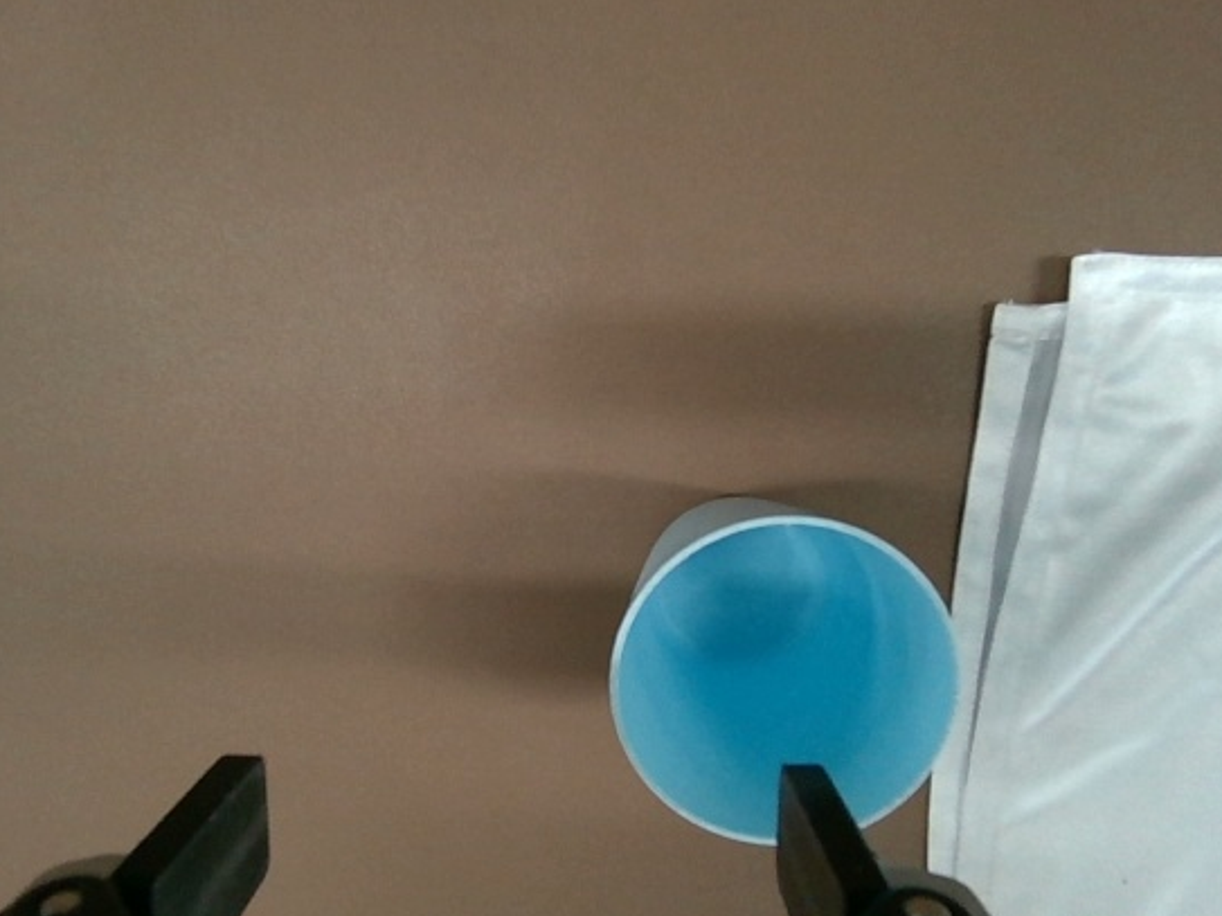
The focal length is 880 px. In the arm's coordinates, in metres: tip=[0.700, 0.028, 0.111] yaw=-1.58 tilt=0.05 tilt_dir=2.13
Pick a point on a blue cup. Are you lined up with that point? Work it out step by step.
Blue cup: at (784, 638)
Where the gripper would land: (561, 627)
Gap right in the picture ≈ 0.071 m
Gap up in the picture ≈ -0.003 m
Picture right, in the arm's axes = (cos(yaw), sin(yaw)) = (cos(-1.58), sin(-1.58)) = (-0.009, -1.000)
Picture up, in the arm's axes = (-sin(yaw), cos(yaw)) = (1.000, -0.009)
Move = gap right × picture right + gap up × picture up = 0.071 × (-0.009, -1.000) + (-0.003) × (1.000, -0.009) = (-0.004, -0.071) m
New position = tip + move = (0.700, 0.028) + (-0.004, -0.071) = (0.696, -0.043) m
Length of the move = √((-0.004)² + (-0.071)²) = 0.071 m
Lined up (within 0.02 m)? 0.071 ≥ 0.02, so no
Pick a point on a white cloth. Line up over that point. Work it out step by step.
White cloth: at (1115, 777)
Where the gripper would land: (561, 627)
Gap right in the picture ≈ 0.176 m
Gap up in the picture ≈ -0.051 m
Picture right, in the arm's axes = (cos(yaw), sin(yaw)) = (cos(-1.58), sin(-1.58)) = (-0.009, -1.000)
Picture up, in the arm's axes = (-sin(yaw), cos(yaw)) = (1.000, -0.009)
Move = gap right × picture right + gap up × picture up = 0.176 × (-0.009, -1.000) + (-0.051) × (1.000, -0.009) = (-0.053, -0.176) m
New position = tip + move = (0.700, 0.028) + (-0.053, -0.176) = (0.647, -0.148) m
Length of the move = √((-0.053)² + (-0.176)²) = 0.184 m
Already lined up (within 0.02 m)? 0.184 ≥ 0.02, so no
